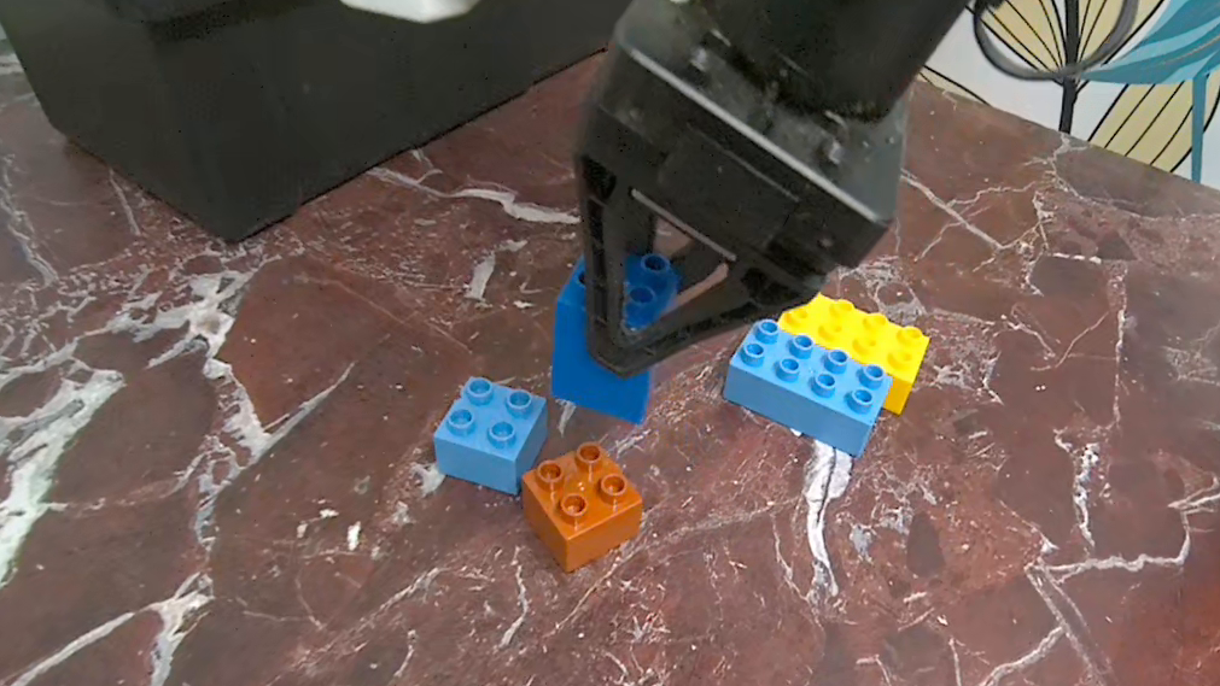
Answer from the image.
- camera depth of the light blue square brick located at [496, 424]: 299 millimeters
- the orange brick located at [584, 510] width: 36 millimeters
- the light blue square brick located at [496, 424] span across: 37 millimeters
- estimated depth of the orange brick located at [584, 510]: 278 millimeters
